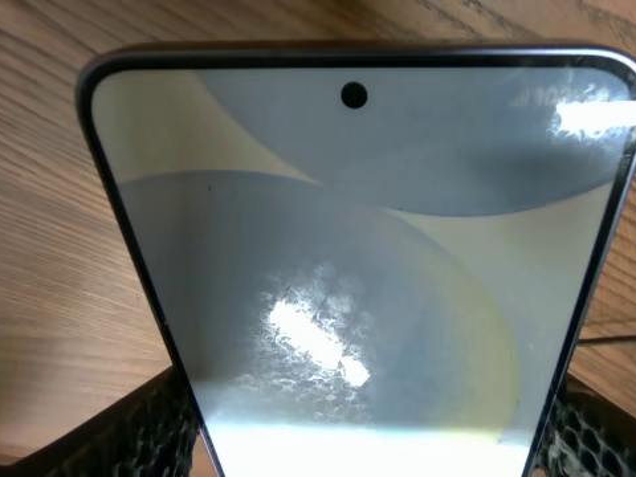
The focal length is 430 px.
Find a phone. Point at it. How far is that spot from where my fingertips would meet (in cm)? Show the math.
Where the fingertips would meet: pixel (373, 392), depth ~ 9.5 cm
Phone: pixel (366, 191), depth ~ 6.2 cm
Forward = object depth - fingertip depth = 6.2 - 9.5 = -3.3 cm
Right of the fingertips ~ -0.1 cm
Down from the fingertips ~ -4.1 cm
Total distance = sqrt(forward**2 + right**2 + down**2) = sqrt((-3.3)**2 + (-0.1)**2 + (-4.1)**2) = 5.3 cm
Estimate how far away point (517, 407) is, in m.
0.086
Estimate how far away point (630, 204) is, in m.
0.197
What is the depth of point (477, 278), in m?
0.069
